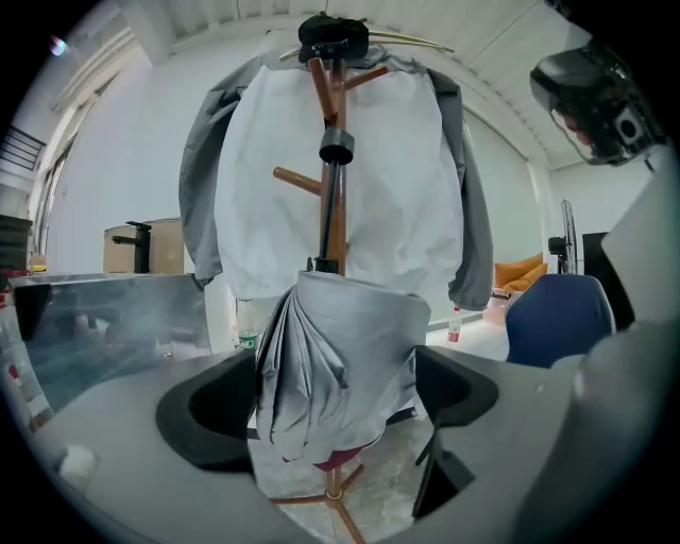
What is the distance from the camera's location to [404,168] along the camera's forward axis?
7.93 inches

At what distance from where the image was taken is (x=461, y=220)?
8.74 inches

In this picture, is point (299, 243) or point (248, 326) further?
point (248, 326)

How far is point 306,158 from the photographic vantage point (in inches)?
8.41

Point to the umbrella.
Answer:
(335,367)

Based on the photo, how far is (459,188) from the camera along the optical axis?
218 mm

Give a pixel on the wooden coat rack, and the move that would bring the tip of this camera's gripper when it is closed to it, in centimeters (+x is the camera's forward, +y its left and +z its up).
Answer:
(300, 180), offset (9.0, 6.3, 17.8)

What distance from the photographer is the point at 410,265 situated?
21.1cm

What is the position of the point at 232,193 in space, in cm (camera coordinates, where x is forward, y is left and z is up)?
(17.6, 14.3, 10.2)

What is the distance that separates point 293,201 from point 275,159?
0.074 m

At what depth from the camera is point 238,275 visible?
0.592 ft

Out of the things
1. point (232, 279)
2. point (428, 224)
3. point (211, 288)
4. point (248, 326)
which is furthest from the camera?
point (248, 326)

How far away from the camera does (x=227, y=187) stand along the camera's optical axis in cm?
17.3

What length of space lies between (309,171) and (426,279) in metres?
0.238

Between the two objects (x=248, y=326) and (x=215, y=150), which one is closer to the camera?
(x=215, y=150)

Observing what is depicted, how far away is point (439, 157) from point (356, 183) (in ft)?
0.513

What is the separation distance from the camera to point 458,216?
0.718ft

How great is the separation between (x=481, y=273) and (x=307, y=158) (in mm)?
334

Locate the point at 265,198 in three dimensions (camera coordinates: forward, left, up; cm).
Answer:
(20.4, 10.7, 10.3)
